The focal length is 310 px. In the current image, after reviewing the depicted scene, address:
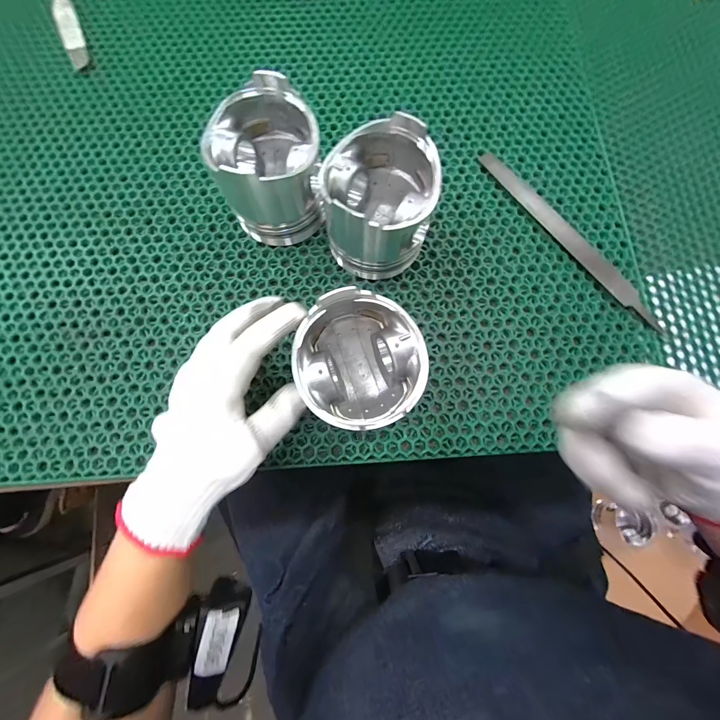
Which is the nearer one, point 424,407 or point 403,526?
point 424,407

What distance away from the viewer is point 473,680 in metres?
0.160

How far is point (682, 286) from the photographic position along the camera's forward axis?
0.298 meters

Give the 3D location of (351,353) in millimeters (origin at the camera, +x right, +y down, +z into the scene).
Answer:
(-7, -5, 264)

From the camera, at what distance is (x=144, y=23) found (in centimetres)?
35.6

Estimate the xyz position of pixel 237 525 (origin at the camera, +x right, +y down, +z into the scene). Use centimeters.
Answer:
(-17.0, 22.9, 42.6)

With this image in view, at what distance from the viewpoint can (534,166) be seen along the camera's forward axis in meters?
0.319

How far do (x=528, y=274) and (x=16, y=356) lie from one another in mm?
482

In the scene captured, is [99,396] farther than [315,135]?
Yes

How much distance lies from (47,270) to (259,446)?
290 mm

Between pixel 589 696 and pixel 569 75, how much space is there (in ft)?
1.743

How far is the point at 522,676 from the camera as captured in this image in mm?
158

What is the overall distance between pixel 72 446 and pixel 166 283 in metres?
0.164

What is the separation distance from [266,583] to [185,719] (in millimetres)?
129

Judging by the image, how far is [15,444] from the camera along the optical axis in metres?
0.267

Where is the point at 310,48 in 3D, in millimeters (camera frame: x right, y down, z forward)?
(-57, -354, 349)

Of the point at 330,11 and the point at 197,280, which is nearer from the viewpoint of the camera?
the point at 197,280

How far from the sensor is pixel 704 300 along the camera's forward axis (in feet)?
0.972

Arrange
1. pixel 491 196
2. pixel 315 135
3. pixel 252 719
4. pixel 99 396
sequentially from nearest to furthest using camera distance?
pixel 315 135 → pixel 99 396 → pixel 491 196 → pixel 252 719

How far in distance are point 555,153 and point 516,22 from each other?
18.4cm

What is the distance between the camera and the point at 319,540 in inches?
15.52

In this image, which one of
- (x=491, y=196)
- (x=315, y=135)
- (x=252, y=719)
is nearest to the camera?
(x=315, y=135)

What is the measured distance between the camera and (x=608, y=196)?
312 mm
